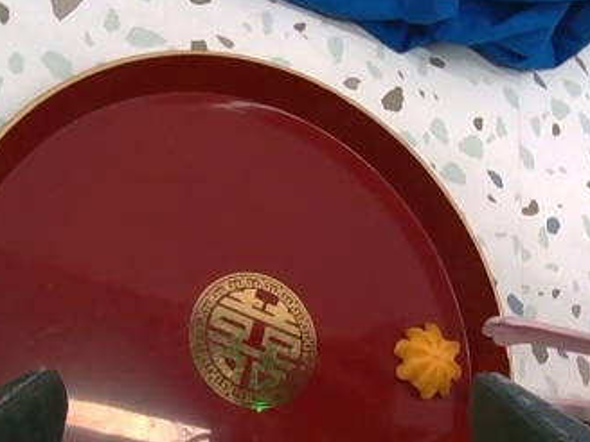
please estimate depth for the gold emblem @ (250,327)
[m] Tell me briefly. -> The depth is 0.356 meters.
please estimate depth for the dark red plate @ (195,234)
[m] Tell me briefly. -> The depth is 0.358 meters.
please estimate depth for the flower-shaped cookie @ (427,354)
[m] Tell me briefly. -> The depth is 0.392 meters.
Should you shift left or right to be lined up with the gold emblem @ (250,327)? Tell me briefly. -> The gold emblem @ (250,327)? left.
